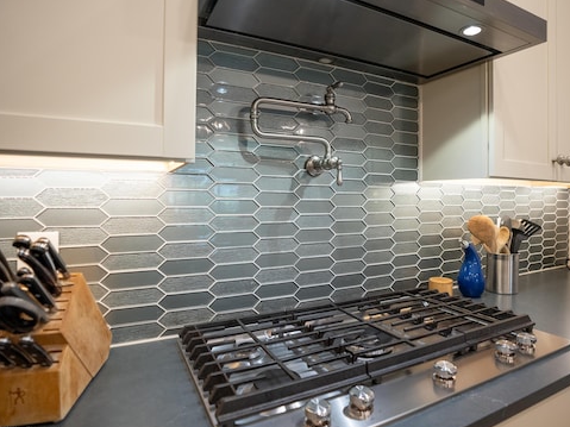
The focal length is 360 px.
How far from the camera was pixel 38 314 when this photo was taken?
0.64 meters

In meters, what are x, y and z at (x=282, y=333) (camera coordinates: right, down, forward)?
(0.00, 0.32, 0.96)

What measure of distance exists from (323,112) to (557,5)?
1.07 meters

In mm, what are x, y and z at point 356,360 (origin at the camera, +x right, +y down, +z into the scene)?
(158, 322, 791)

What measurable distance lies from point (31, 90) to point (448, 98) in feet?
4.10

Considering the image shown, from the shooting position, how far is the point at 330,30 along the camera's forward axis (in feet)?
3.25

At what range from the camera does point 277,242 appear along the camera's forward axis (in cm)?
118

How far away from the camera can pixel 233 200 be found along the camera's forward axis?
1.11 m

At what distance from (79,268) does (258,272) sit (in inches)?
19.0

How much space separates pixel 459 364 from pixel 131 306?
0.84 m

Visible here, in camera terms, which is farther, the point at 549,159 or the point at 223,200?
the point at 549,159

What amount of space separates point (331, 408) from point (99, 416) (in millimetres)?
420

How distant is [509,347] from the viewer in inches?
32.9

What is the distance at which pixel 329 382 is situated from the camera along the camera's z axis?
0.71 m

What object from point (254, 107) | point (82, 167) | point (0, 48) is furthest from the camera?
point (254, 107)

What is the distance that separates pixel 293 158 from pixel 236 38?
0.39m

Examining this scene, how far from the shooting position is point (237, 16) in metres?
0.92

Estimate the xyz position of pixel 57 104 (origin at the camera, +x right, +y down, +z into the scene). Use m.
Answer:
(-0.41, -0.20, 0.68)

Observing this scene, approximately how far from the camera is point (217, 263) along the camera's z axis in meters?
1.10

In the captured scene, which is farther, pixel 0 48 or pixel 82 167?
pixel 82 167

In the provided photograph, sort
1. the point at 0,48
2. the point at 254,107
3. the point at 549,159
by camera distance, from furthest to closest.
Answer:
1. the point at 549,159
2. the point at 254,107
3. the point at 0,48

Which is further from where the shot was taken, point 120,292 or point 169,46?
point 120,292

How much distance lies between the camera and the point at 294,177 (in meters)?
1.19
